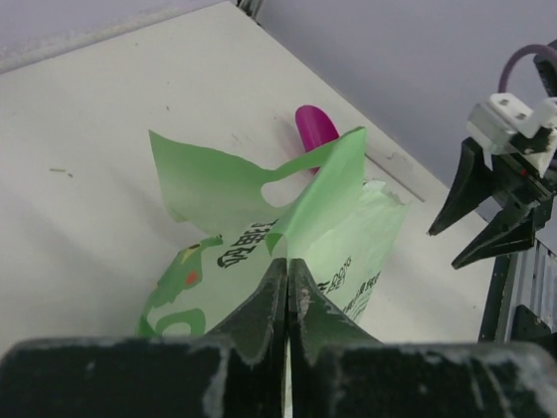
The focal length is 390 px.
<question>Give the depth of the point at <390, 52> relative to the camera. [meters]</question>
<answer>0.728</answer>
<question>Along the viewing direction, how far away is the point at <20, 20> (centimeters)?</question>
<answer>44.3</answer>
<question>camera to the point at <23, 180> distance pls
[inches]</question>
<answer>16.1</answer>
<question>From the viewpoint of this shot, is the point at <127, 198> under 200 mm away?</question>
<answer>no</answer>
